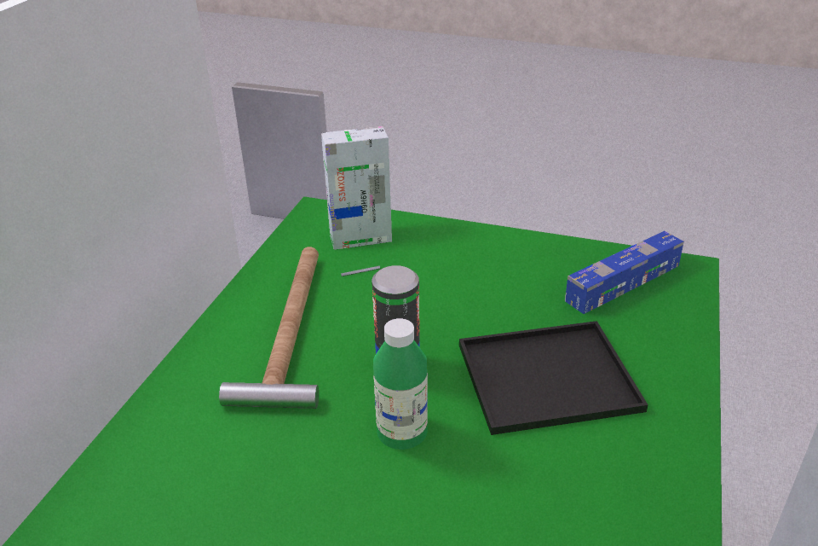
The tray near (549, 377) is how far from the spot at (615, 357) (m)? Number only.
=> 0.087
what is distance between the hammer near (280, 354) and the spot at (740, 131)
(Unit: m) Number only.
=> 2.982
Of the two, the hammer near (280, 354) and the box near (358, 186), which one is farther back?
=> box
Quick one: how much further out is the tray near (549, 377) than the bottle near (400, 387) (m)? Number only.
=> 0.137
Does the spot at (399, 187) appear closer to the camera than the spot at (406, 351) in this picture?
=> no
